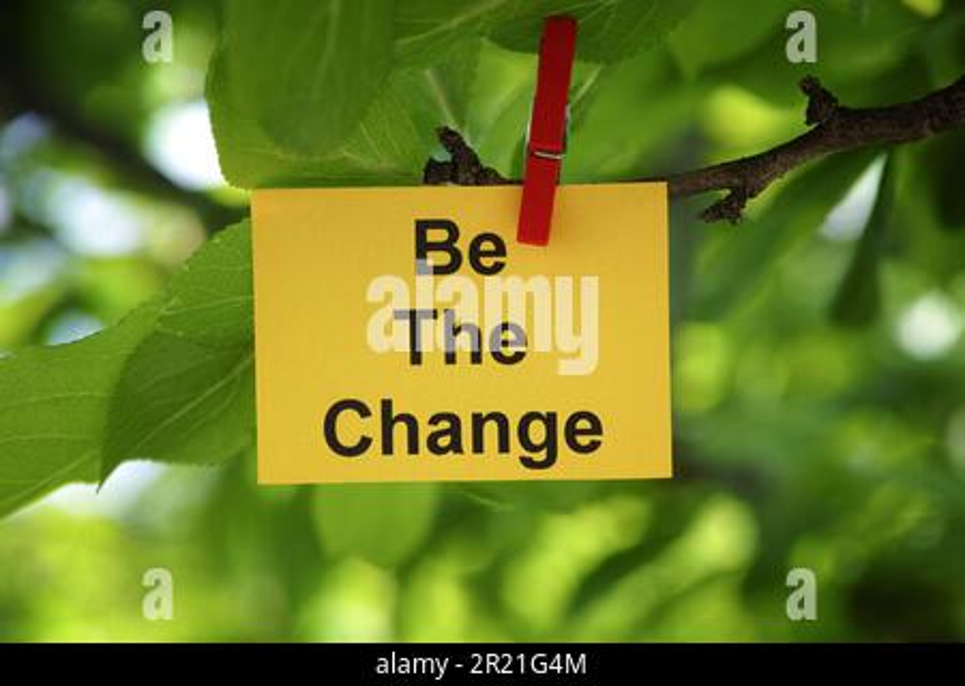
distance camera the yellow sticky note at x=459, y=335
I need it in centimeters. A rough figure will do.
33 cm or so.
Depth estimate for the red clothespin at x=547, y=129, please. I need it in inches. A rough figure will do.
Maybe 13 in.
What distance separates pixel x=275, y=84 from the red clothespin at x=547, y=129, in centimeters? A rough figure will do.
Around 6 cm, point to point.
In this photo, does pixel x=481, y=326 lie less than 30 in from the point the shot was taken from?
Yes.
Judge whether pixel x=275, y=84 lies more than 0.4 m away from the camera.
No.
